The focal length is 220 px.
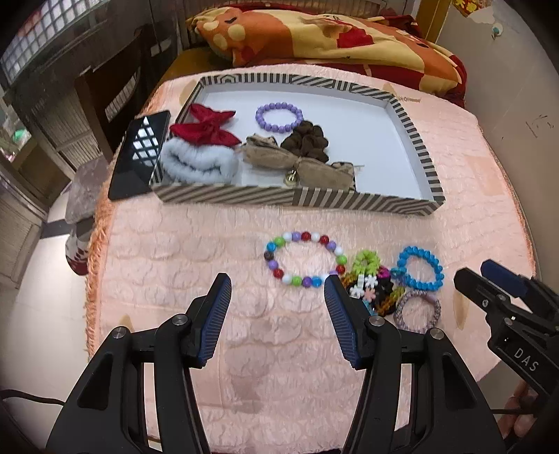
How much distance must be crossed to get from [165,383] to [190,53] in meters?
0.681

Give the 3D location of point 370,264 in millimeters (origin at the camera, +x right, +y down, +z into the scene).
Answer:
(87, 34, 185)

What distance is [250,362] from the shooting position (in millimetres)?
160

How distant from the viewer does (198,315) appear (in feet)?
0.268

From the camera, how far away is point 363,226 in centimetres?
21.7

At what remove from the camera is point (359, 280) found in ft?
0.580

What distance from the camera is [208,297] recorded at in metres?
0.094

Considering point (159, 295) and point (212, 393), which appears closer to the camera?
point (212, 393)

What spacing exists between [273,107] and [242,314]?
0.901 ft

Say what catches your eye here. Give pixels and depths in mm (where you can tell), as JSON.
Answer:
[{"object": "purple bead bracelet", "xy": [278, 117]}, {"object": "beige bow", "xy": [280, 157], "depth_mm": 208}, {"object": "striped tray", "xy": [224, 199], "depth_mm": 209}, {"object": "white fluffy band", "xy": [196, 164]}, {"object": "brown scrunchie", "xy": [307, 140], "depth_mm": 233}, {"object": "black phone", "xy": [140, 157], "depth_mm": 235}]

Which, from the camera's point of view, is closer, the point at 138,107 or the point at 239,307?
the point at 239,307

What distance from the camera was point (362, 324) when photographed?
7.6 cm

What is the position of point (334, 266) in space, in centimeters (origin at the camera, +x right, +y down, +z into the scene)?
(5.6, 3.6, 19.9)

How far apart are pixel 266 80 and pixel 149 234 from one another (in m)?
0.283

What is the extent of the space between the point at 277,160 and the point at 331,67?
286 millimetres

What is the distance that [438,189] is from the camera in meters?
0.203

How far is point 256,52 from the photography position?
0.948 ft
